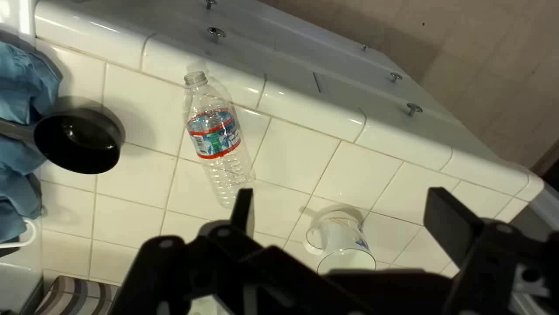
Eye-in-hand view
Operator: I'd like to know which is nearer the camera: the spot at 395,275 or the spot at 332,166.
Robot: the spot at 395,275
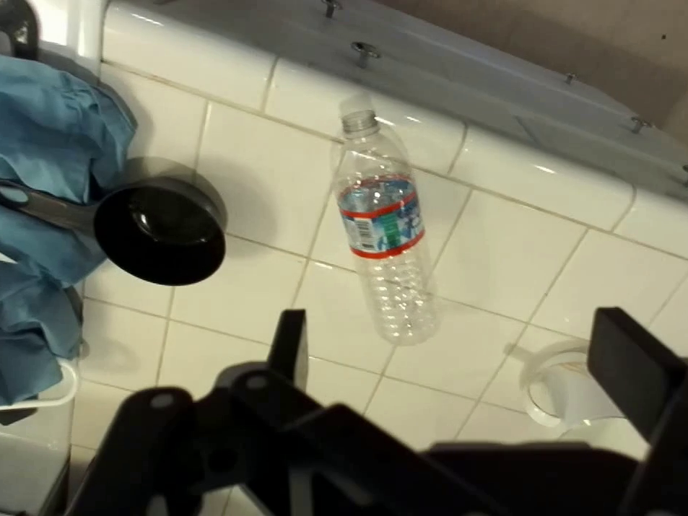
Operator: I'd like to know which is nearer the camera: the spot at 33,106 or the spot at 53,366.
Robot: the spot at 33,106
